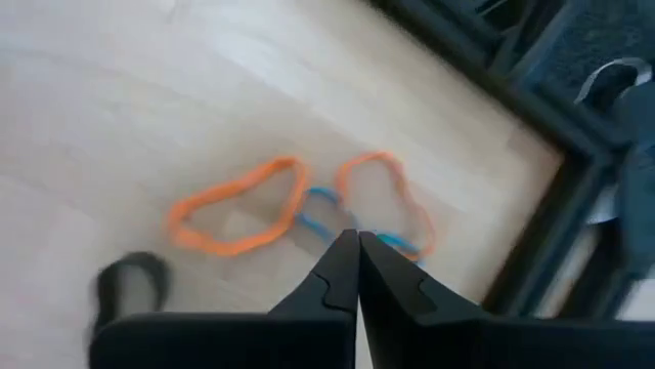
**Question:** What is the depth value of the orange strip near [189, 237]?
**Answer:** 16.0 centimeters

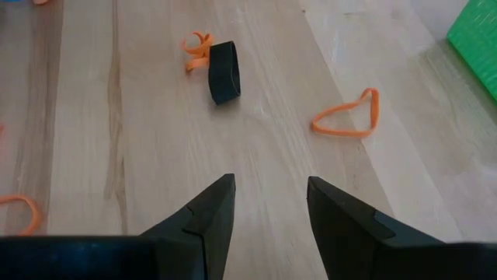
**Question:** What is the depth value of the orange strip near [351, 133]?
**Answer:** 21.1 centimeters

